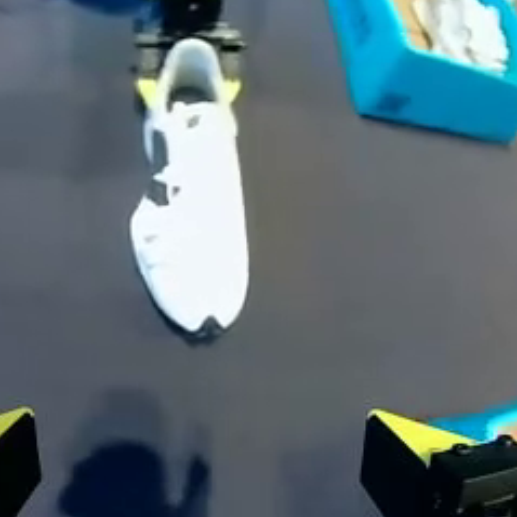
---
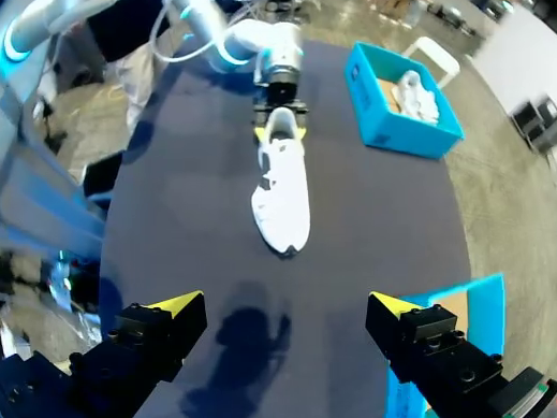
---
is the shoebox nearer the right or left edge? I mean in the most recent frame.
right
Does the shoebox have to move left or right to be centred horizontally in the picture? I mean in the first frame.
left
